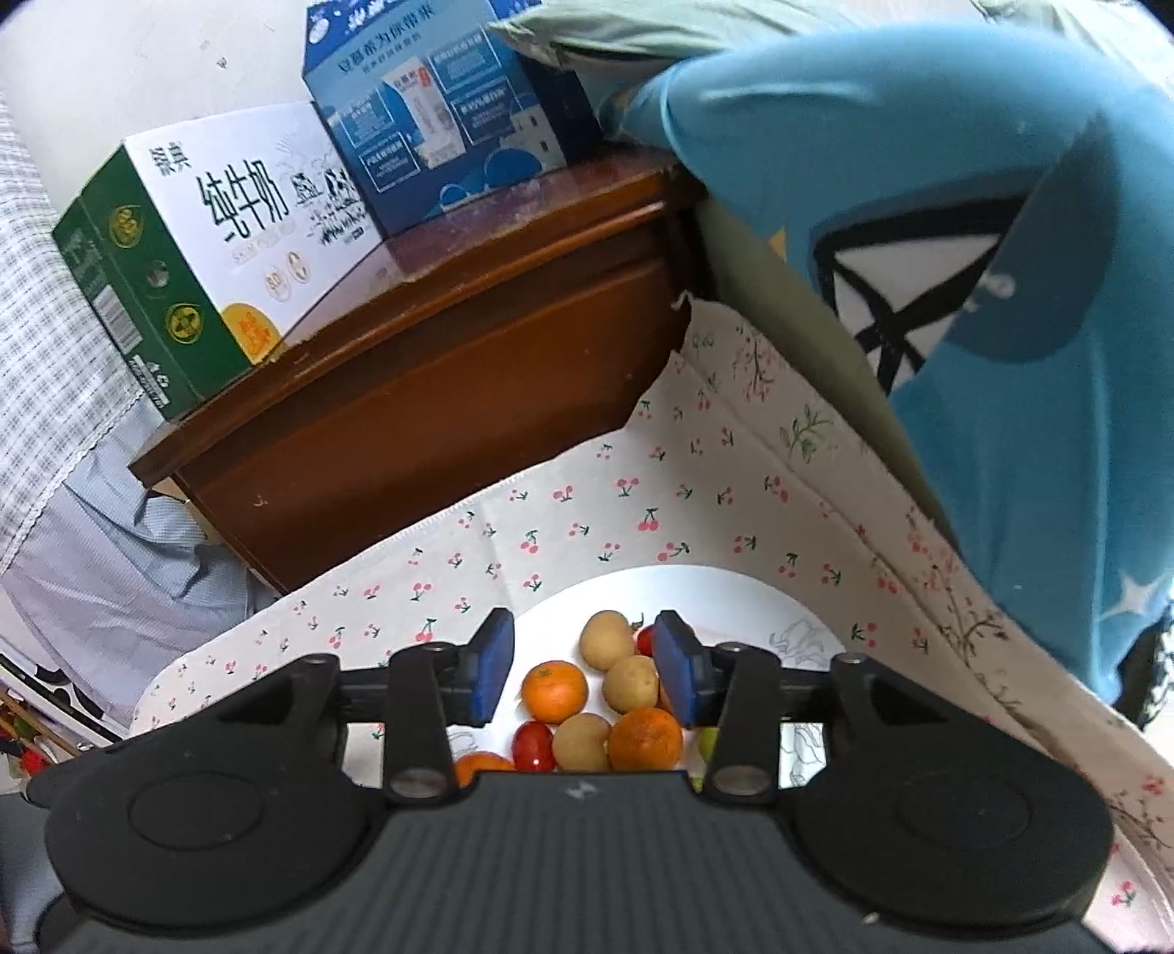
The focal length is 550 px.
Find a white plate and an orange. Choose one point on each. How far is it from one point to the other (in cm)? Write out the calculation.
White plate: pixel (723, 604), depth ≈ 25.3 cm
Orange: pixel (552, 687), depth ≈ 23.5 cm
Offset across the image ≈ 8.8 cm
Depth offset = 25.3 − 23.5 = 1.8 cm
Straight-line distance = √(offset across the image² + depth offset²) = √(8.8² + 1.8²) = 9.0 cm
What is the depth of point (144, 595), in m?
0.51
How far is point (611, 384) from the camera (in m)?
0.39
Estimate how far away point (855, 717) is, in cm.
6.6
